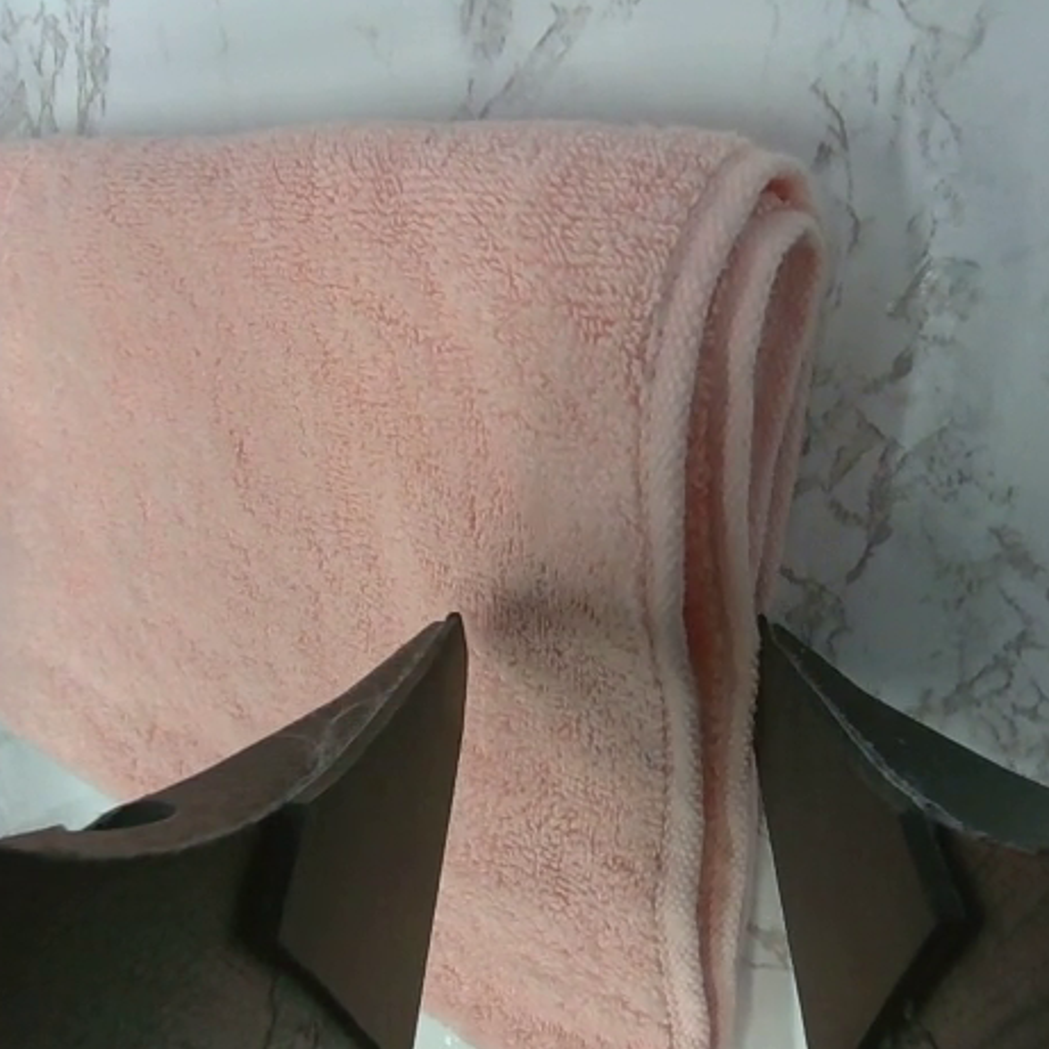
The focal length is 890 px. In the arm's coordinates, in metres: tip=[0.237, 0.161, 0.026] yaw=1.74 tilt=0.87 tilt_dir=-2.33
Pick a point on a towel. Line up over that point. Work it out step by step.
Towel: at (253, 406)
Spot straight below the gripper: (605, 647)
Error right in the picture ≈ -0.084 m
Error up in the picture ≈ 0.038 m
Picture right, in the arm's axes = (cos(yaw), sin(yaw)) = (cos(1.74), sin(1.74)) = (-0.168, 0.986)
Picture up, in the arm's axes = (-sin(yaw), cos(yaw)) = (-0.986, -0.168)
Move = error right · picture right + error up · picture up = -0.084 · (-0.168, 0.986) + 0.038 · (-0.986, -0.168) = (-0.023, -0.089) m
New position = tip + move = (0.237, 0.161) + (-0.023, -0.089) = (0.214, 0.072) m
Distance to move = √((-0.023)² + (-0.089)²) = 0.092 m
Lined up before moving (within 0.02 m)? 0.092 ≥ 0.02, so no
